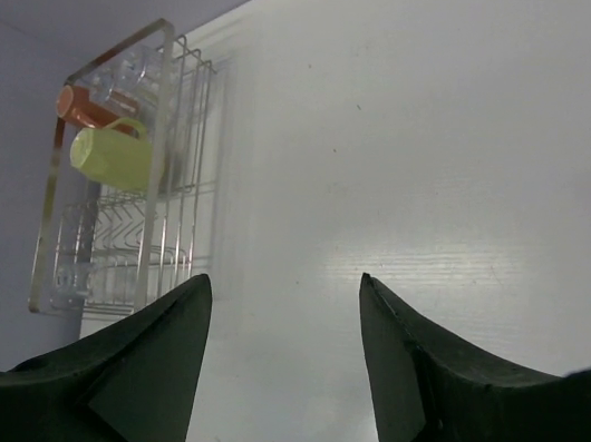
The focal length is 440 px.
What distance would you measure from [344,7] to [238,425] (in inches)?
20.58

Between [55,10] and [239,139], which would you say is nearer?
[239,139]

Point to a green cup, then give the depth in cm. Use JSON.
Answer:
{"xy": [117, 157], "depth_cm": 61.1}

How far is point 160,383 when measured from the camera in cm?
10.0

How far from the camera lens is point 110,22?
2.453 feet

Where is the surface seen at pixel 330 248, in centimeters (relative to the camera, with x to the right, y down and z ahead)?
(3.9, 3.1, 47.9)

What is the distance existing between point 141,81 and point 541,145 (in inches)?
19.69

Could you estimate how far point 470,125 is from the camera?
408 millimetres

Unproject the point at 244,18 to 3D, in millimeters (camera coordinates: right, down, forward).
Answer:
(-76, -303, 659)

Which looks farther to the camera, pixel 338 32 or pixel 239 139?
pixel 239 139

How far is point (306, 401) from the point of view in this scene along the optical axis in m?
0.46

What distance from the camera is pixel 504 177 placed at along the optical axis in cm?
37.9

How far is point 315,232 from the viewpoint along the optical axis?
1.633ft

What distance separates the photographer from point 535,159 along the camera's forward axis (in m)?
0.37

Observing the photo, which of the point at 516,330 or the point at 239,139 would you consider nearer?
the point at 516,330

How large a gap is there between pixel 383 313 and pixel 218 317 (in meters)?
0.49

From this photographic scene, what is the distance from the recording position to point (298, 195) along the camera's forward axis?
0.53 meters

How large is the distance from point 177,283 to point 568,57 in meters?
0.53
